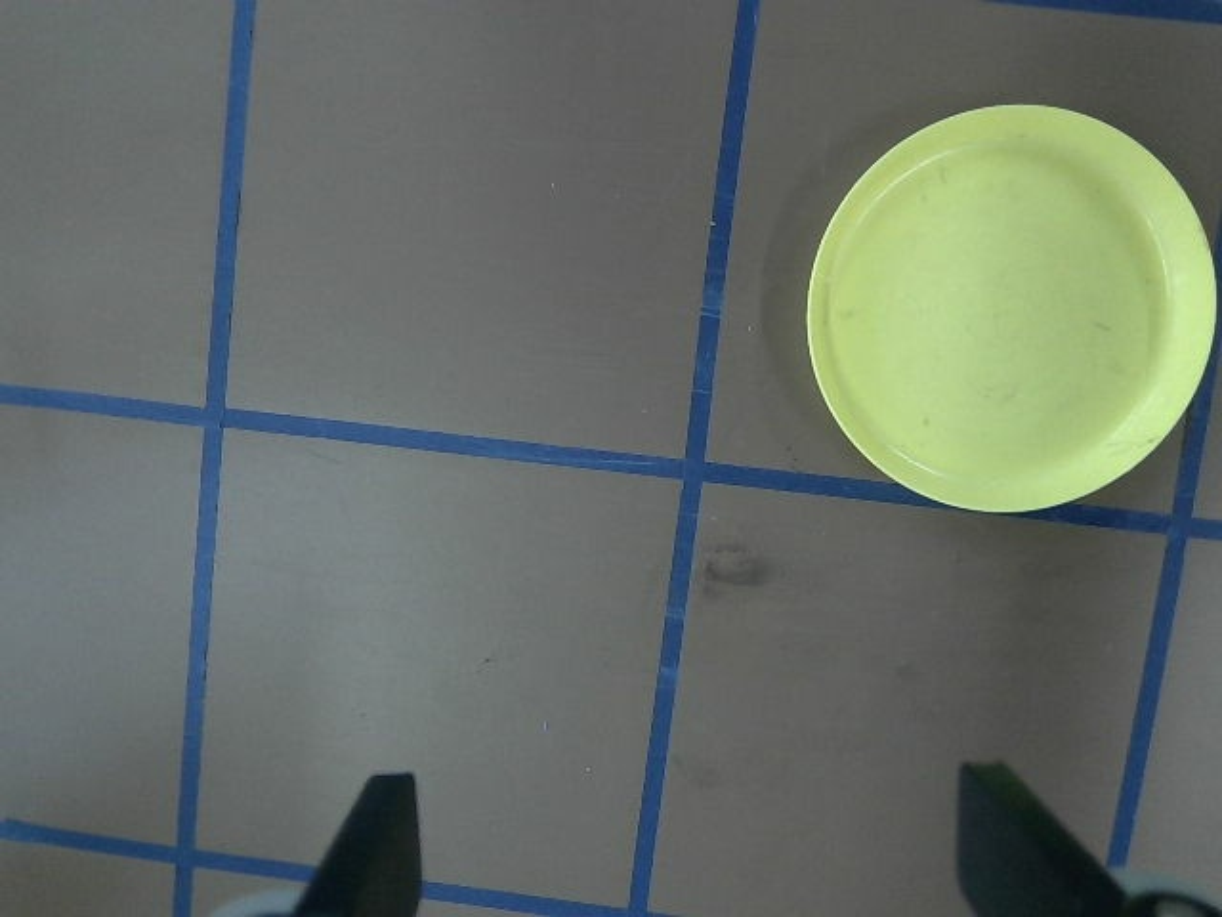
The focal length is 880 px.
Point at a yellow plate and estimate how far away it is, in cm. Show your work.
Pixel: (1012, 304)
Endpoints: (922, 130), (1100, 485)
Apparent size = sqrt((1100 - 922)^2 + (485 - 130)^2) = 397 px
True size ≈ 18.5 cm
Distance from the camera = focal length * true size / apparent size = 880 * 18.5 / 397 = 41.0 cm
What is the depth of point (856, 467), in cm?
43.3
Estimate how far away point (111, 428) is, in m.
0.45
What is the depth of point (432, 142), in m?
0.43
